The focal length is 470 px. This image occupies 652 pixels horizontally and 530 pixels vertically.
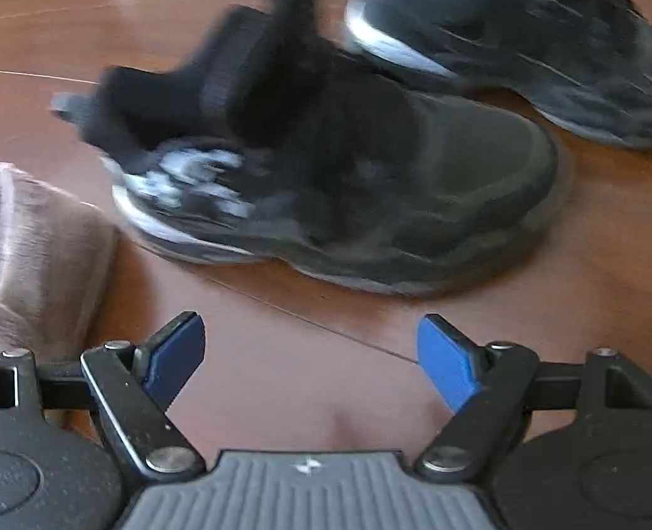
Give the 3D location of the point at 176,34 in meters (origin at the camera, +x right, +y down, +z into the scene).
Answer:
(-0.162, -0.246, 0.445)

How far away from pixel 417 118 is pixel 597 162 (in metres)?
0.143

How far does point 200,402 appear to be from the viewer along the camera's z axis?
0.896ft

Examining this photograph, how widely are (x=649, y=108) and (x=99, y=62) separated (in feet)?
1.774

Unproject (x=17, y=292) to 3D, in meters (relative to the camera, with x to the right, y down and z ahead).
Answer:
(-0.186, 0.021, 0.241)

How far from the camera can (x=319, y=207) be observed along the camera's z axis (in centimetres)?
22.8

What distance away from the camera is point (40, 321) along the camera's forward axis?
25.5cm

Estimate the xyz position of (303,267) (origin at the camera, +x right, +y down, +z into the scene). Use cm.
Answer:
(-1.3, 0.1, 27.7)

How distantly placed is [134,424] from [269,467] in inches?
1.03

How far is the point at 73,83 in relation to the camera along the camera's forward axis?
0.462 m

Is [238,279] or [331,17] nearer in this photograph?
[238,279]

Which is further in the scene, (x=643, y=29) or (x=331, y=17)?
(x=331, y=17)

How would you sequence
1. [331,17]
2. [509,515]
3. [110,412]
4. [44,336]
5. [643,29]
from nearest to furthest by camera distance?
1. [509,515]
2. [110,412]
3. [643,29]
4. [44,336]
5. [331,17]

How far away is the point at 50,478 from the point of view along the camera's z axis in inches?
2.11

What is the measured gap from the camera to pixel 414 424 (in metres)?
0.241

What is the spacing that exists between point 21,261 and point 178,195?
0.399ft

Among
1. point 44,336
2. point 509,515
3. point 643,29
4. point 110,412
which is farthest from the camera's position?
point 44,336

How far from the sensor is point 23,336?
242 mm

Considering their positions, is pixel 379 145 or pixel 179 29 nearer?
pixel 379 145

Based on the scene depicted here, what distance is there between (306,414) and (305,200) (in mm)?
120

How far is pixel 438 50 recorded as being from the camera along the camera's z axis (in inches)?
10.55

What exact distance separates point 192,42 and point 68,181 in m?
0.189

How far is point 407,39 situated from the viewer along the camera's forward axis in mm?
271
